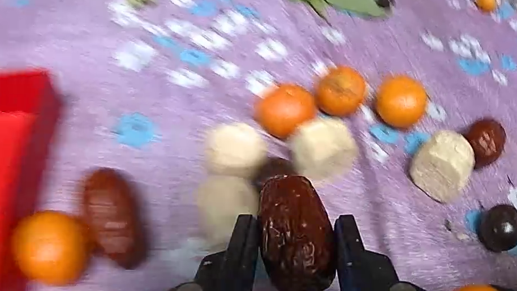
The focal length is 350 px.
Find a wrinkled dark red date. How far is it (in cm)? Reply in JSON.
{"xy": [296, 245], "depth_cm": 10.7}
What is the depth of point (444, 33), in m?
0.35
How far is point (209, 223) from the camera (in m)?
0.14
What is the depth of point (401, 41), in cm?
31.3
